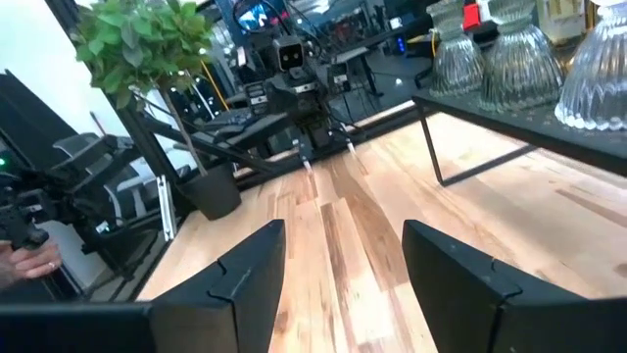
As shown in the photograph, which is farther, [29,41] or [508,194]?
[29,41]

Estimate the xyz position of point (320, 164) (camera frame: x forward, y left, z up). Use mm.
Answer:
(729, -1, 31)

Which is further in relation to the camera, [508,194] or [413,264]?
[508,194]

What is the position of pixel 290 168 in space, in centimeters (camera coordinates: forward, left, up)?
(75.7, 7.1, 2.3)

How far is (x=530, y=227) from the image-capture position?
1.064ft

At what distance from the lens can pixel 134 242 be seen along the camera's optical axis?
76.6 centimetres

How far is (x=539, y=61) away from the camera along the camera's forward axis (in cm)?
23.9

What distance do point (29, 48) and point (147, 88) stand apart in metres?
2.890

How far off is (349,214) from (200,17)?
44.8 cm

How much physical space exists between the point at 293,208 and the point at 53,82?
3041mm

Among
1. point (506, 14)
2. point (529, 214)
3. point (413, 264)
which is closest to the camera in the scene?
point (413, 264)

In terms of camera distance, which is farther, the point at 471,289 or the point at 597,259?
the point at 597,259

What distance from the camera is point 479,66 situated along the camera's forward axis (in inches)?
13.07

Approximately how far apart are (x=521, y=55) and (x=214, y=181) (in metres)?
0.561

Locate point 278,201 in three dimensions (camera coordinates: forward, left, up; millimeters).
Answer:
(631, 83, -47)

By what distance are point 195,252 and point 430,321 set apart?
0.553 metres

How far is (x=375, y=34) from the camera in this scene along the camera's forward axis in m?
3.634

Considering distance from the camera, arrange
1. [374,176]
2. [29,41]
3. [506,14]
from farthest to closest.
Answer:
[29,41], [374,176], [506,14]

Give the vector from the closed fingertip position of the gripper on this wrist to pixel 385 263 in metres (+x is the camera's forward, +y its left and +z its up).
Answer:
(0.251, -0.064, -0.078)

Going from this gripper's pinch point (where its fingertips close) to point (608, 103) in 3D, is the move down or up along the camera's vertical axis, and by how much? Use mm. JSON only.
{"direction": "up", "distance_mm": 62}

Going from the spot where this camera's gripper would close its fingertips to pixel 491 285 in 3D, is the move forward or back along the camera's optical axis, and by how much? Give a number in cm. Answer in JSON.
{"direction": "back", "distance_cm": 4.7}

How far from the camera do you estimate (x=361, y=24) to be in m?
3.609

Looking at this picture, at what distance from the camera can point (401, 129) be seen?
725 millimetres

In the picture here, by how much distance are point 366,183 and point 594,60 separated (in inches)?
15.06

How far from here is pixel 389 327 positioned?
0.932 feet

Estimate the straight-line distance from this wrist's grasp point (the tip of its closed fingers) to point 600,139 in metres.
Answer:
0.168

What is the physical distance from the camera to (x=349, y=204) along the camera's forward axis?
0.512 meters
